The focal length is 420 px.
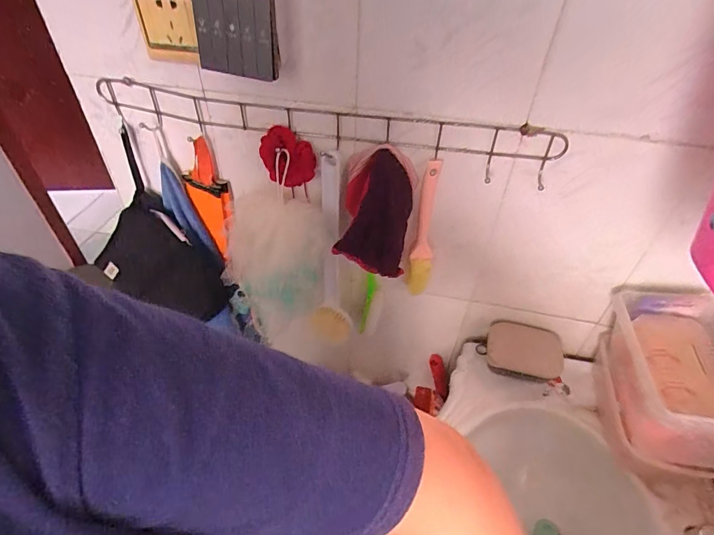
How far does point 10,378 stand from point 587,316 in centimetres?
68.4

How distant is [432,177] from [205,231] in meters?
0.367

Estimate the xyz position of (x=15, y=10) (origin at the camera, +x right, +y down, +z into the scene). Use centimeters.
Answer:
(-43.6, -32.9, 53.1)

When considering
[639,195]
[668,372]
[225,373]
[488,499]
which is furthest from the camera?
[668,372]

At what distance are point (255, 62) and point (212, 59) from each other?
0.076m

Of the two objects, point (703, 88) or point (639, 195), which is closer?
point (703, 88)

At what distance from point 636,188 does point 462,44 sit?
0.885ft

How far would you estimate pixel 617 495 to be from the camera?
57.2cm

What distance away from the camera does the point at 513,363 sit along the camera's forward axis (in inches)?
25.49

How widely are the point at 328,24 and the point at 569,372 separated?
62.1 centimetres

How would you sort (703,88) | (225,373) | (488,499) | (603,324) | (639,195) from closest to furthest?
(225,373)
(488,499)
(703,88)
(639,195)
(603,324)

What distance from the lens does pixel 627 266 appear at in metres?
0.568

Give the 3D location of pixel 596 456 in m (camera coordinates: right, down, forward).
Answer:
(0.339, 0.268, 0.589)

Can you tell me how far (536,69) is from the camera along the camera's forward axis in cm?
42.8

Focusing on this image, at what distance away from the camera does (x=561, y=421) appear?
606mm

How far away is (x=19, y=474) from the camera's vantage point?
0.388 ft

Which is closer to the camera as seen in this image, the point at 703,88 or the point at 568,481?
the point at 703,88

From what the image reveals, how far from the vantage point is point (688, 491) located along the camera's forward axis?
1.788ft

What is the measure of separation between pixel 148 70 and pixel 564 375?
2.431 ft

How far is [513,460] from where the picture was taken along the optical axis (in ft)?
2.028

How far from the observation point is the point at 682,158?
17.96 inches

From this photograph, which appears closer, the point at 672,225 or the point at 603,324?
the point at 672,225

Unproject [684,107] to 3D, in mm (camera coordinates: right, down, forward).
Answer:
(332, -162, 421)
